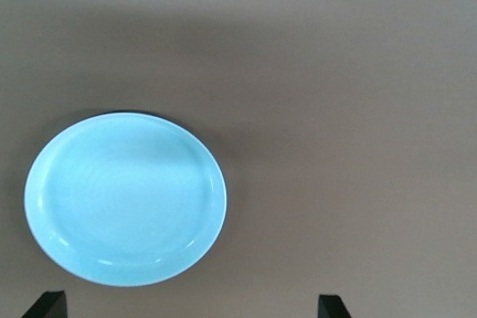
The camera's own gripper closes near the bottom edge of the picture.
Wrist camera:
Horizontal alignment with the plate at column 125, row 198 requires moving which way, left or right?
left
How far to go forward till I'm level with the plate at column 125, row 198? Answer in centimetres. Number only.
25.6
